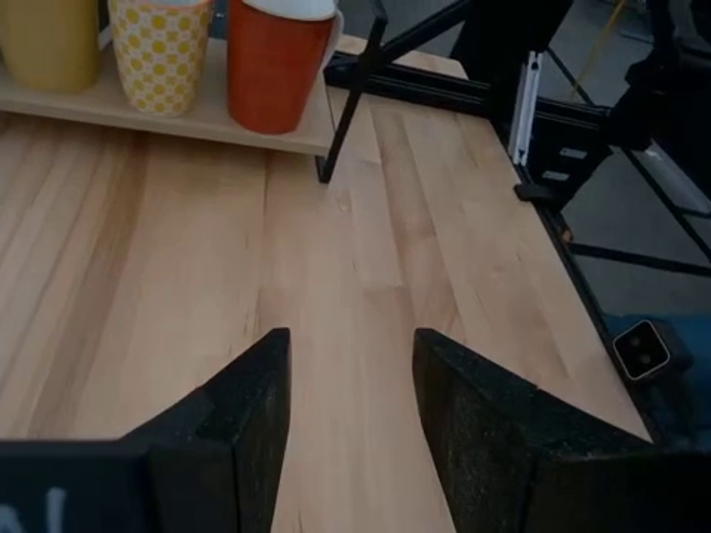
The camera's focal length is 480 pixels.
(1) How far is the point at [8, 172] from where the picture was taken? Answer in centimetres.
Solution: 40.2 cm
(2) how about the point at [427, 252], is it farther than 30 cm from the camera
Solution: yes
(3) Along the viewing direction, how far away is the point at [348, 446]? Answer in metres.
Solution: 0.334 m
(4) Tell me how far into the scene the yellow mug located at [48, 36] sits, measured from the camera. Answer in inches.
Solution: 15.3 in
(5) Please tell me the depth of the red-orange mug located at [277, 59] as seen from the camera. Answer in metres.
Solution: 0.408 m
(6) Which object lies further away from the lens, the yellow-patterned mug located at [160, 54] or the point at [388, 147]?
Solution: the point at [388, 147]
